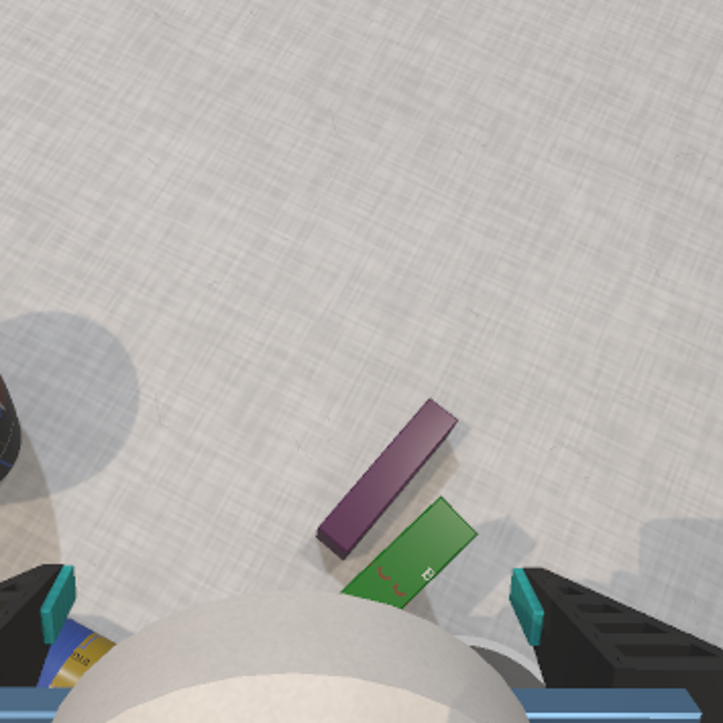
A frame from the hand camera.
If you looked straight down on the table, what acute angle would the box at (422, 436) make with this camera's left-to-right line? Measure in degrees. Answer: 51
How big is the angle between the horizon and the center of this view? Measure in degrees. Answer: 68
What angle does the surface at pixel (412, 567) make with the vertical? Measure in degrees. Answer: 90
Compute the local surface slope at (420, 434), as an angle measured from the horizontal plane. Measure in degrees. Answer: 0
